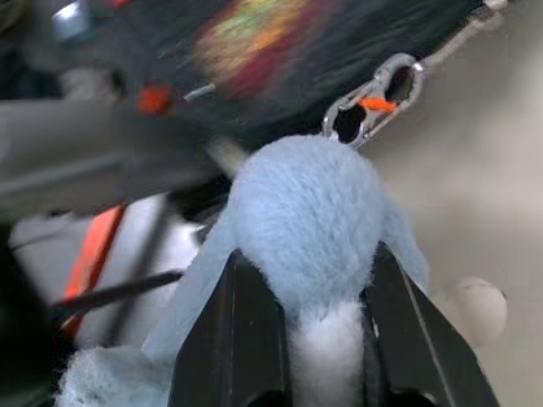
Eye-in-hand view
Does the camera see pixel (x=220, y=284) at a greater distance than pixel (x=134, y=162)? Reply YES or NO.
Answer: NO
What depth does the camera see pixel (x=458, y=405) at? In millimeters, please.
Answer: Approximately 61mm
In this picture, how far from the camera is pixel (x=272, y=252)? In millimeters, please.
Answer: Approximately 76mm
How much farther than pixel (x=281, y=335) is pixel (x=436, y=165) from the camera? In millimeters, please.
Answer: Approximately 96mm
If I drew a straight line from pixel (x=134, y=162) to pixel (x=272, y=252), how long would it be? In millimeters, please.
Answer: Approximately 415mm
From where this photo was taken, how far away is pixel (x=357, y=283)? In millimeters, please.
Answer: Approximately 75mm
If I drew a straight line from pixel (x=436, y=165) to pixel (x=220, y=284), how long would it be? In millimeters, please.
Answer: Approximately 108mm
